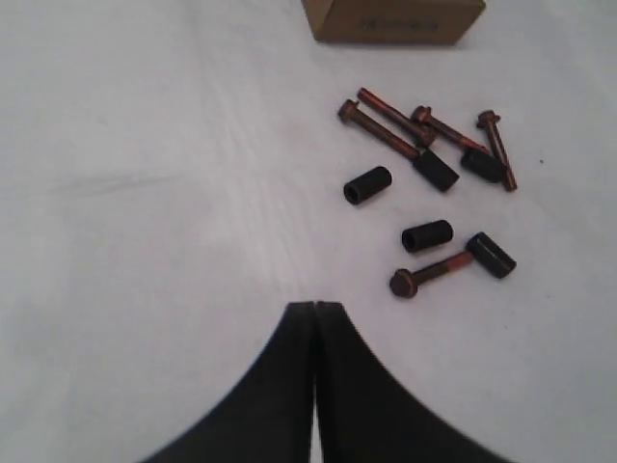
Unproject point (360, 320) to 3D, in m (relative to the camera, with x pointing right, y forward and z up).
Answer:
(0.033, 0.311, -0.072)

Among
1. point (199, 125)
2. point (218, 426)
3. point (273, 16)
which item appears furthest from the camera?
point (273, 16)

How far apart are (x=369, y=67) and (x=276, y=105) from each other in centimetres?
10.6

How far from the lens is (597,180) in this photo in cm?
45.0

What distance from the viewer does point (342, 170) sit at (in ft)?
1.189

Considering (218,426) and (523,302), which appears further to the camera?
(523,302)

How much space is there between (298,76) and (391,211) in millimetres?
136

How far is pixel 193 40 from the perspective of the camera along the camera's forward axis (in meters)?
0.374

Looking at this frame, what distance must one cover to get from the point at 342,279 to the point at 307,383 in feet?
0.777

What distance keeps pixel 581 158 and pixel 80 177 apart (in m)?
0.434

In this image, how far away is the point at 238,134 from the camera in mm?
348

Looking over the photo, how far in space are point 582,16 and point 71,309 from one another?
24.77 inches

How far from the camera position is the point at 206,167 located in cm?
32.7

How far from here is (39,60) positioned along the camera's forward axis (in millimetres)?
324

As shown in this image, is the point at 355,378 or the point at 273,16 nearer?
the point at 355,378

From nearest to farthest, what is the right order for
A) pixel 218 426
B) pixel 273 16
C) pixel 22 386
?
1. pixel 218 426
2. pixel 22 386
3. pixel 273 16

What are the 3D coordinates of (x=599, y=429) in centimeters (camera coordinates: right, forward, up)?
(19.9, 32.9, -15.0)

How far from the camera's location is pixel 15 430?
9.02 inches

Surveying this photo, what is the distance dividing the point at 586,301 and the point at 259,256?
26.3 centimetres

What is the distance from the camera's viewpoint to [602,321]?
0.373 m

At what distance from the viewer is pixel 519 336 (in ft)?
1.129

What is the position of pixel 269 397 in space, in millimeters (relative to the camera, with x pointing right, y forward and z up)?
(-6, 75, -29)

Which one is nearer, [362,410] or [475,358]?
[362,410]
